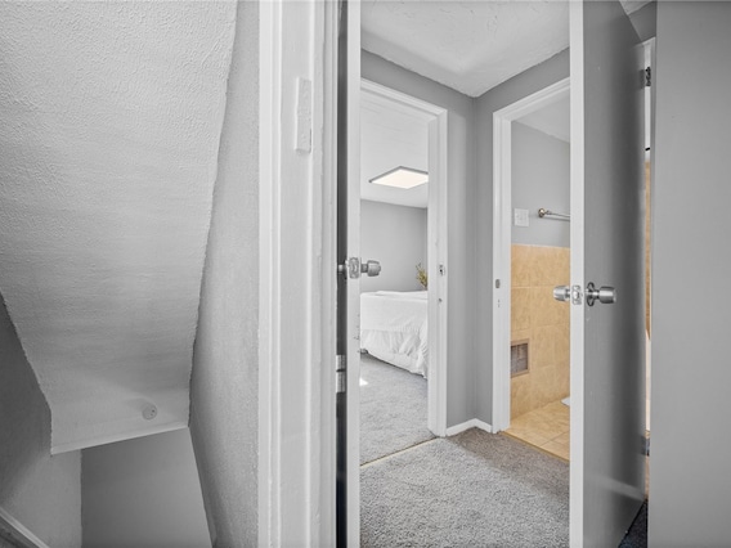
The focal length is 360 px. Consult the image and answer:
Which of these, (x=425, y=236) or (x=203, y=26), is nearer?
(x=203, y=26)

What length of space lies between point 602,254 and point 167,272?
133cm

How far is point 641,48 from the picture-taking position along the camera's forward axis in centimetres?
138

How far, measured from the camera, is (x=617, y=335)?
119 cm

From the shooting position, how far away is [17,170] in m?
0.81

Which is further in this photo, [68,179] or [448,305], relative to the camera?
[448,305]

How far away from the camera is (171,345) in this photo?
1390mm

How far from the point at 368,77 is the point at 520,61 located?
0.83 m

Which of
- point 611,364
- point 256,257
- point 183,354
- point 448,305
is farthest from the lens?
point 448,305

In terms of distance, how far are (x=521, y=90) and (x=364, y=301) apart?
8.62 feet

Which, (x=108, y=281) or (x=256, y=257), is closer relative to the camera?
(x=256, y=257)

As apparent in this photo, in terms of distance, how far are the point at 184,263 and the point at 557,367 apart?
2.67 m

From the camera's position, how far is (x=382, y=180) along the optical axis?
449cm

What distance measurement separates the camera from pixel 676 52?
1015 millimetres

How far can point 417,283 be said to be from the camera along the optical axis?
6538mm

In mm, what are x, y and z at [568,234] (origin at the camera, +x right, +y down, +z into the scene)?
(1559, -302, 2723)

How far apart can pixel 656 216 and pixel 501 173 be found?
1.19 metres

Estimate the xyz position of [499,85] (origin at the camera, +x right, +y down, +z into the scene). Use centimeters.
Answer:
(81, -113, 214)

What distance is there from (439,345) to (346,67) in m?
1.64

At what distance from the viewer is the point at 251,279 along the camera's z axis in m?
0.67

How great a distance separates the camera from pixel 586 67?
3.15ft

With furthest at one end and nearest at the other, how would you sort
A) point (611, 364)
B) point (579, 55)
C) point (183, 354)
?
1. point (183, 354)
2. point (611, 364)
3. point (579, 55)

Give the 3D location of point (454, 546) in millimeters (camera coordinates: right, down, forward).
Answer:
(329, 995, 1308)
